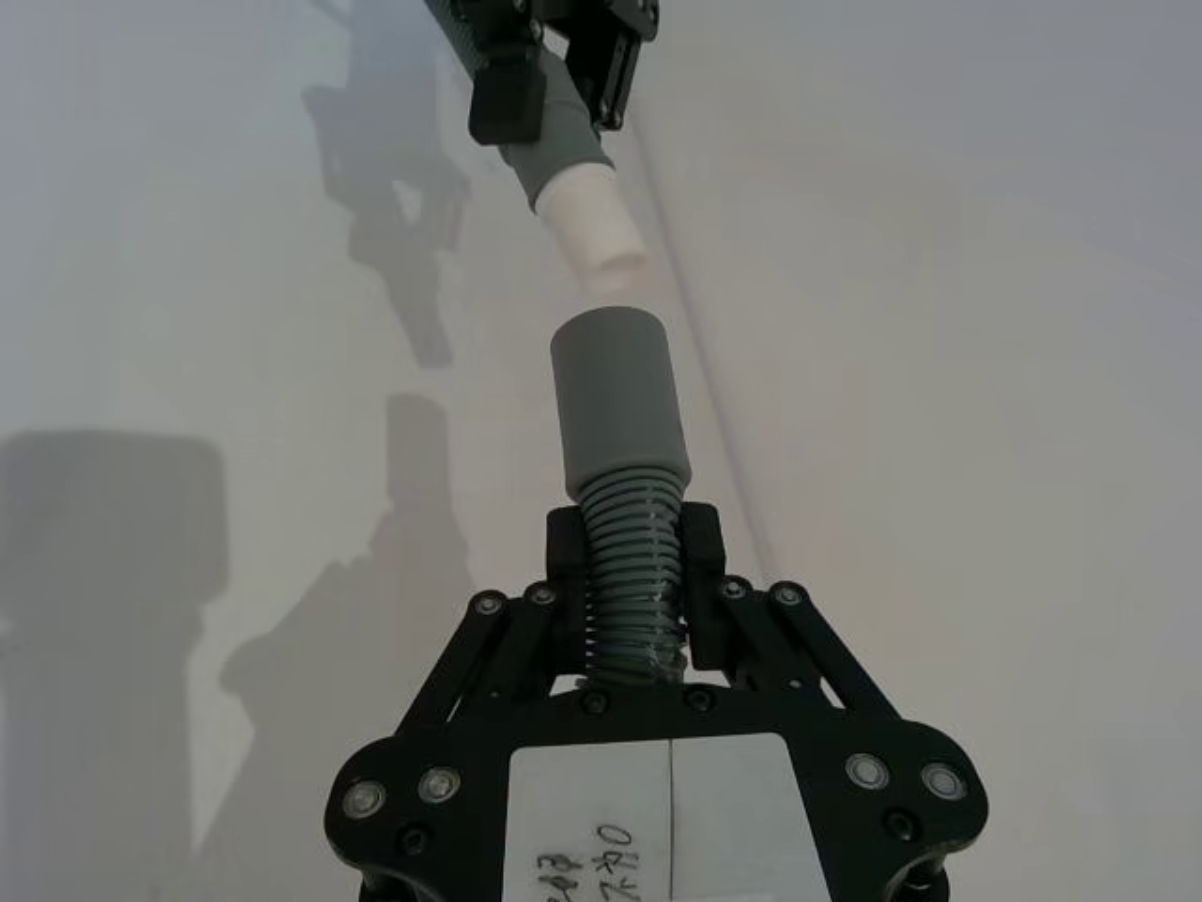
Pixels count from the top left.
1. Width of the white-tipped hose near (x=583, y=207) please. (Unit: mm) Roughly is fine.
20
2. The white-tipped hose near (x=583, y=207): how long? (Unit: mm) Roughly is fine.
33
